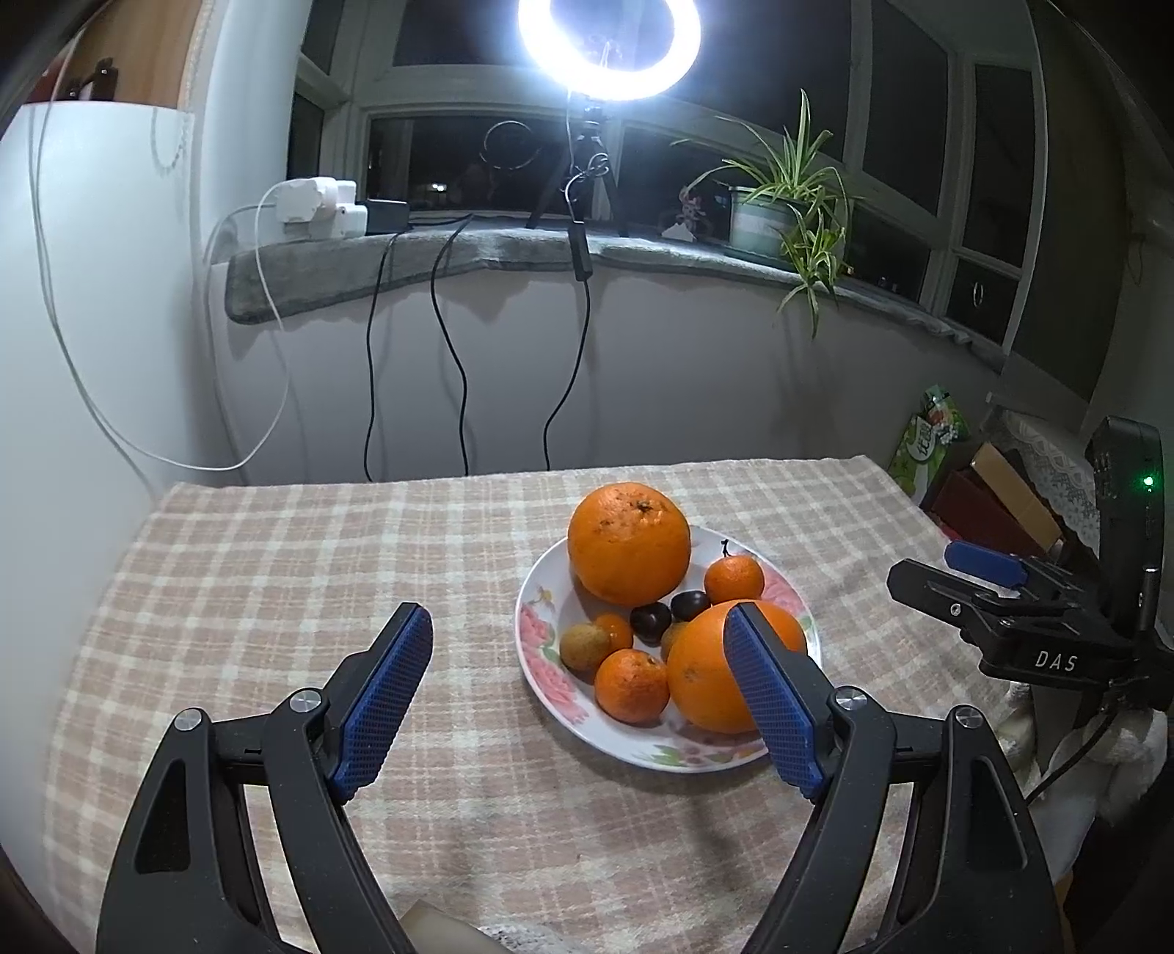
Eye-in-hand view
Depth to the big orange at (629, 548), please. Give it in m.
0.235 m

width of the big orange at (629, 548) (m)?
0.069 m

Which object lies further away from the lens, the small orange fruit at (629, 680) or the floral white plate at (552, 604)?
the floral white plate

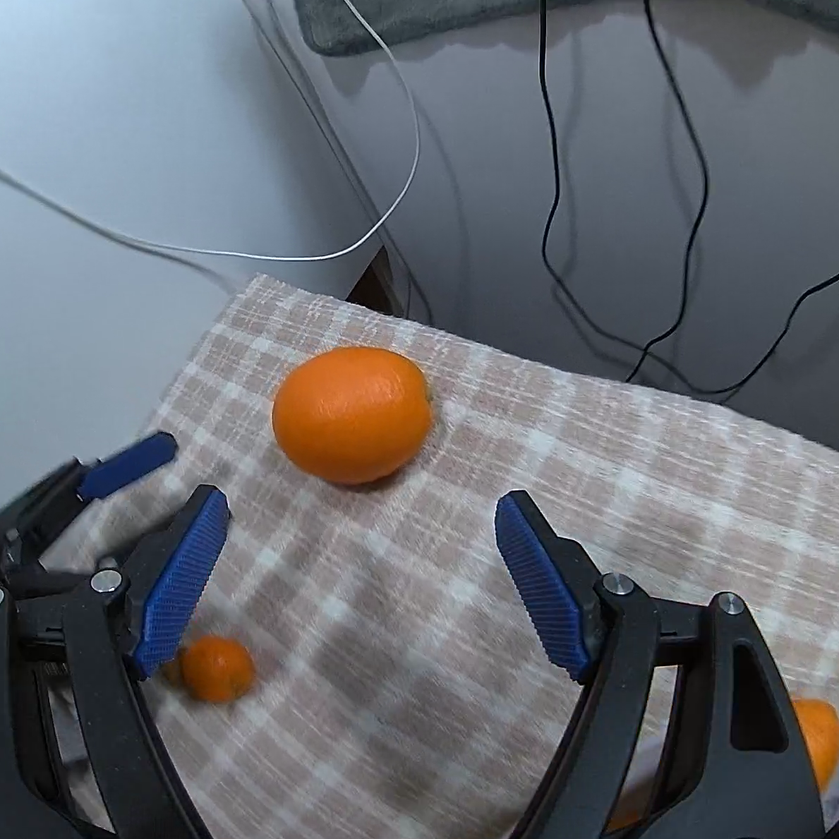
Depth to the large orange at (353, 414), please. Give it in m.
0.179 m

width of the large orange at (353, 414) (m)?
0.071 m

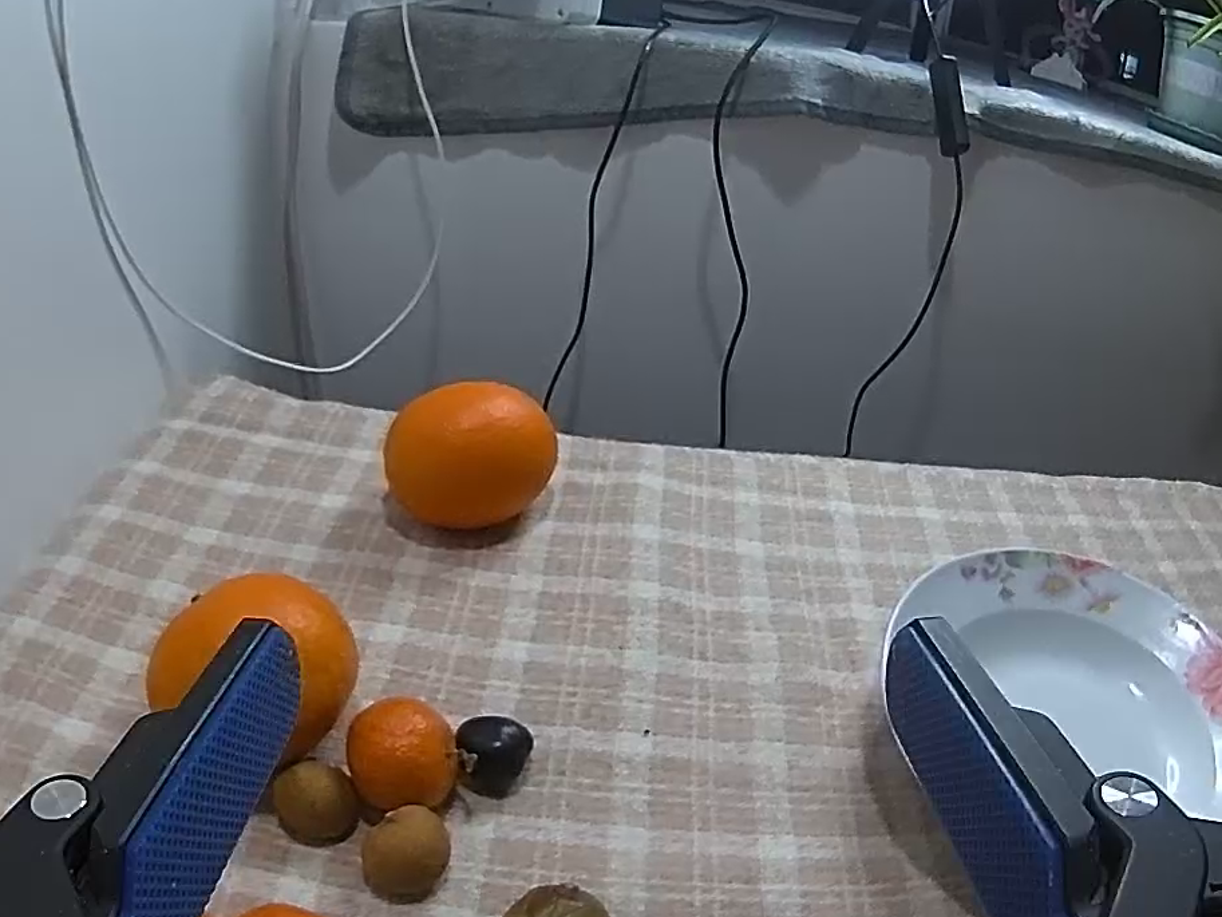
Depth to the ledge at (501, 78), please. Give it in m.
0.510 m

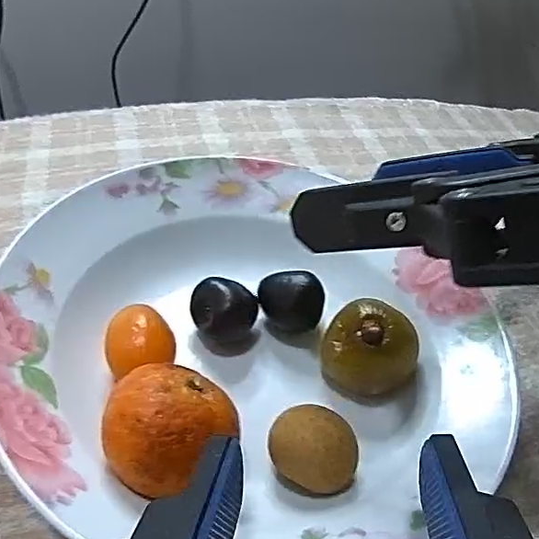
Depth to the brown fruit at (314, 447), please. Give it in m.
0.157 m

